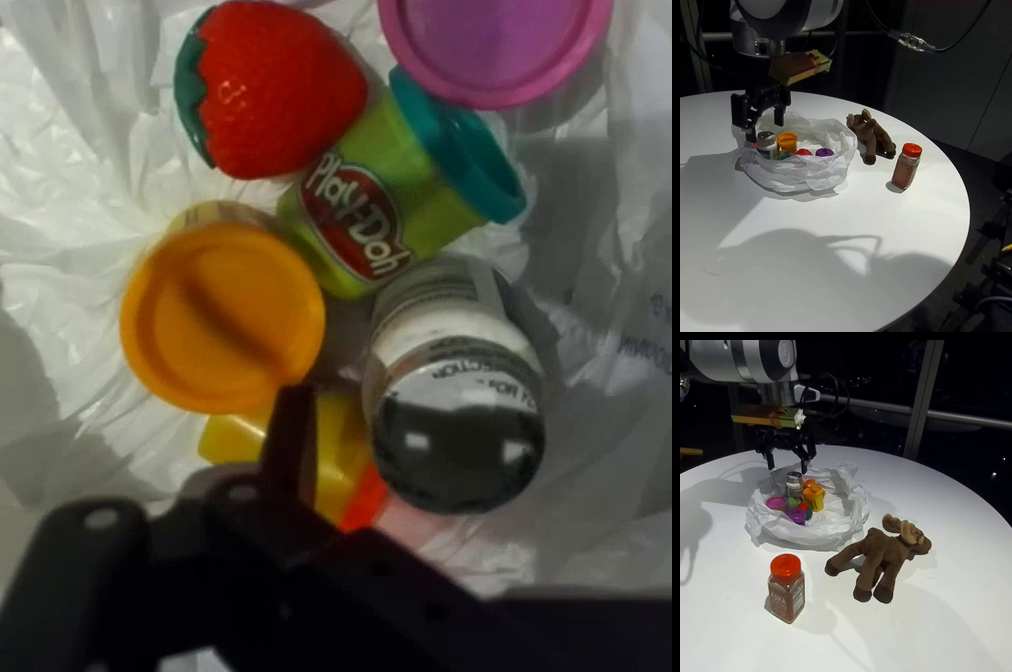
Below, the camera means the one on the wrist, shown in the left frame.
Prompt: Tell me the distance between the camera and the green tub at (384, 194). (in cm) Tell me briefly.
Response: Somewhere near 20.0 cm.

Prompt: how wide the red strawberry at (276, 91) is? (in cm) Tell me briefly.
Response: Somewhere near 4.3 cm.

